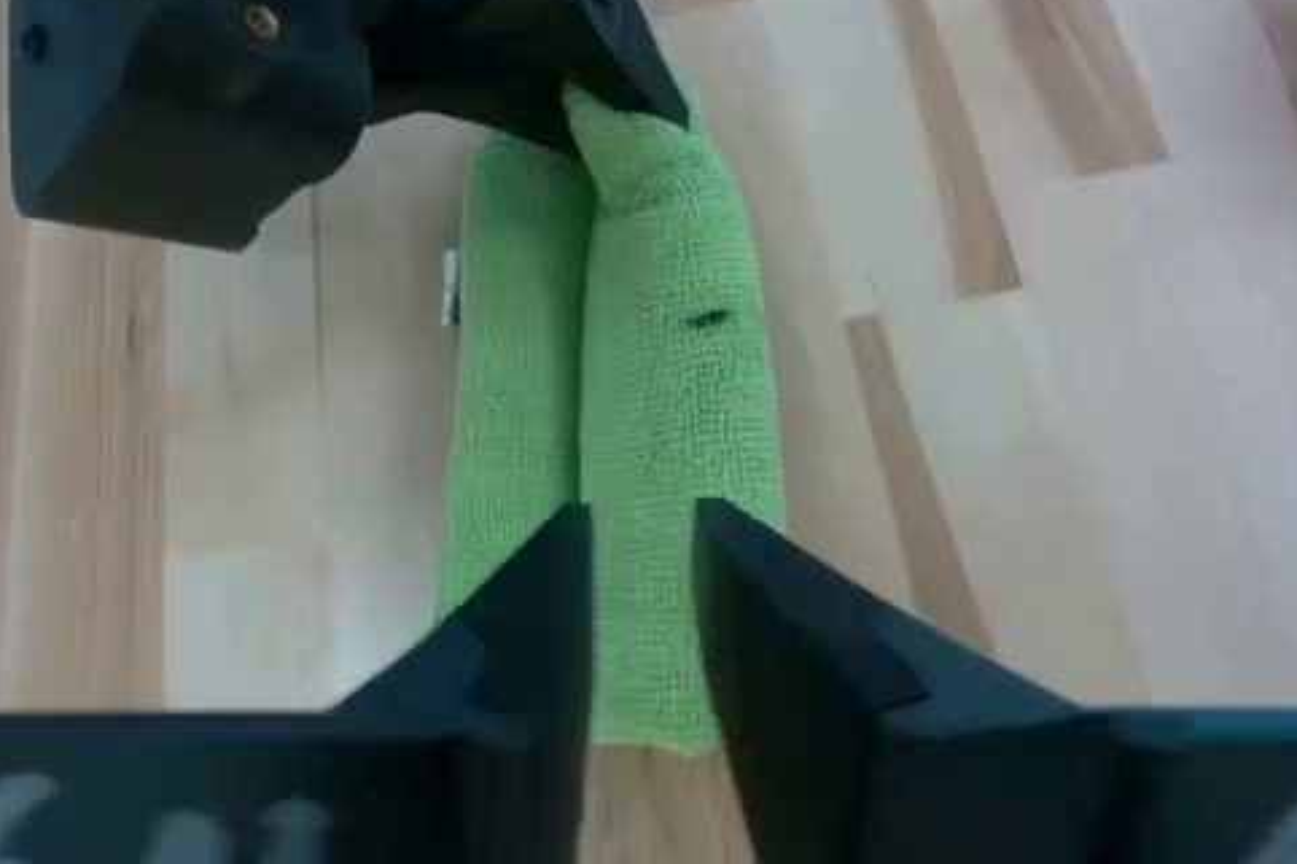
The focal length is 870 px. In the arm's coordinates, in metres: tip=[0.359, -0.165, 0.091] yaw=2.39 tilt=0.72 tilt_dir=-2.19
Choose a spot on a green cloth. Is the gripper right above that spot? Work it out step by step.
Green cloth: pixel (617, 383)
Spot straight below the gripper: (651, 607)
Offset right in the image ≈ -0.005 m
Offset up in the image ≈ 0.048 m
Image right, in the arm's axes = (cos(yaw), sin(yaw)) = (cos(2.39), sin(2.39)) = (-0.731, 0.683)
Image up, in the arm's axes = (-sin(yaw), cos(yaw)) = (-0.683, -0.731)
Move = offset right × image right + offset up × image up = -0.005 × (-0.731, 0.683) + 0.048 × (-0.683, -0.731) = (-0.029, -0.039) m
Goal = tip + move = (0.359, -0.165) + (-0.029, -0.039) = (0.330, -0.204) m
Length of the move = √((-0.029)² + (-0.039)²) = 0.049 m
Lined up (within 0.02 m)? 0.049 ≥ 0.02, so no
